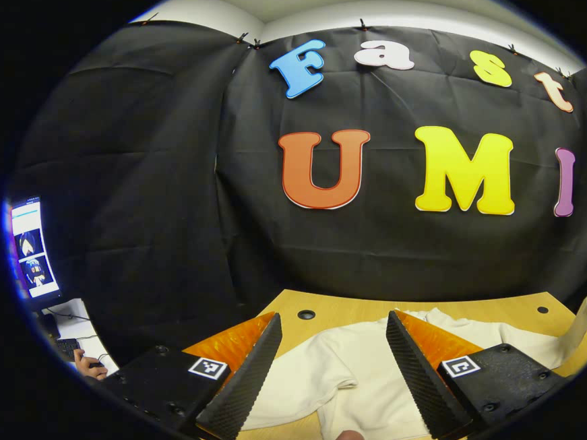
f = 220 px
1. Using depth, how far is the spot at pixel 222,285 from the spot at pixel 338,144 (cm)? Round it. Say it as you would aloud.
seventy-five centimetres
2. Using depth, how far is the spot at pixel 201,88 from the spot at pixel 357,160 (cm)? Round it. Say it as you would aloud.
seventy-three centimetres
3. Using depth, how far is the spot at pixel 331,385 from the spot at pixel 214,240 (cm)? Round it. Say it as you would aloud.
seventy centimetres
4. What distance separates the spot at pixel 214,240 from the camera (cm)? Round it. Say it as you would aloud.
eighty-one centimetres
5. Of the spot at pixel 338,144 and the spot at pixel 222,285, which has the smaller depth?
the spot at pixel 338,144
